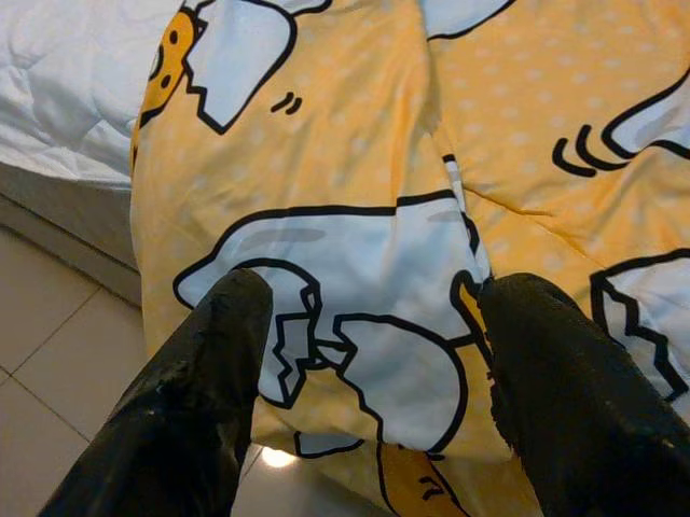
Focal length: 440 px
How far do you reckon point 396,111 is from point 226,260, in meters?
roughly 0.160 meters

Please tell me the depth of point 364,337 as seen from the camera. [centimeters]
28.8 centimeters.

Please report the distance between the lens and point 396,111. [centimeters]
About 30.1 centimeters.

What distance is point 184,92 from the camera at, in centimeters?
Around 33.2 centimeters.

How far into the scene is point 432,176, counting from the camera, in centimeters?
It's about 27.6 centimeters away.

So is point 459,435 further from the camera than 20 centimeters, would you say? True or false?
true

